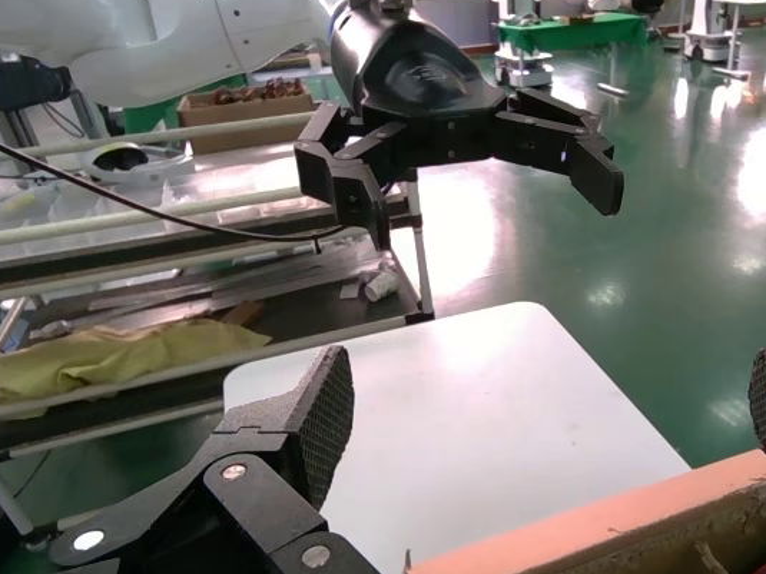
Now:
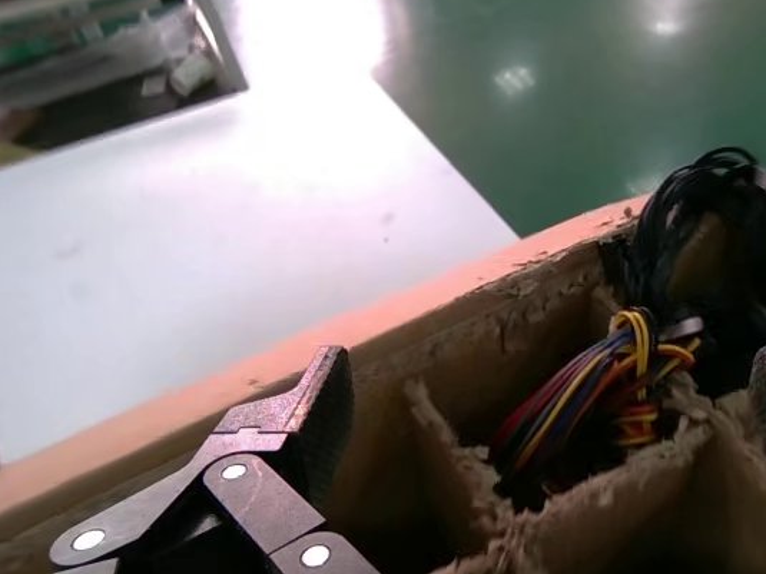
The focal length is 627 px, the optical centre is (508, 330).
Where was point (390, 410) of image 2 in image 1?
[678, 557]
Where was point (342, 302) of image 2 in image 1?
[546, 482]
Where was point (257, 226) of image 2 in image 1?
[476, 414]
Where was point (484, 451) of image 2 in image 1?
out of view
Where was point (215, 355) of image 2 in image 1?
[451, 509]
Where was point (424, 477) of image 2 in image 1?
out of view
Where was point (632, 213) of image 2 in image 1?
out of view
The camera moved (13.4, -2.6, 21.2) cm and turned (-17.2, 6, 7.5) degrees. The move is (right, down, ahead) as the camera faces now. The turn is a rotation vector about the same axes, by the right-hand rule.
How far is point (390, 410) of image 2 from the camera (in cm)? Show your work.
Same point in image 1: (678, 557)
Lens distortion: small
With the camera's turn undone = (678, 557) rotated by (17.2, -6, -7.5) degrees = (616, 339)
Parallax in x = 616 - 390 = 226 px
Pixels from centre = 616 - 508 = 108 px
Depth = (focal length * move right - pixels from centre * move ahead) / parallax = (627 * 13.4 - 108 * 21.2) / 226 = (8401.8 - 2289.6) / 226 = 6112.2 / 226 = 27.0 cm
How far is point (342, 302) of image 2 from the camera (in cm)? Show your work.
Same point in image 1: (546, 482)
Lens distortion: small
With the camera's turn undone = (546, 482) rotated by (17.2, -6, -7.5) degrees = (487, 289)
Parallax in x = 487 - 342 = 145 px
Pixels from centre = 487 - 508 = -21 px
Depth = (focal length * move right - pixels from centre * move ahead) / parallax = (627 * 13.4 - (-21) * 21.2) / 145 = (8401.8 - (-445.2)) / 145 = 8847 / 145 = 61.0 cm
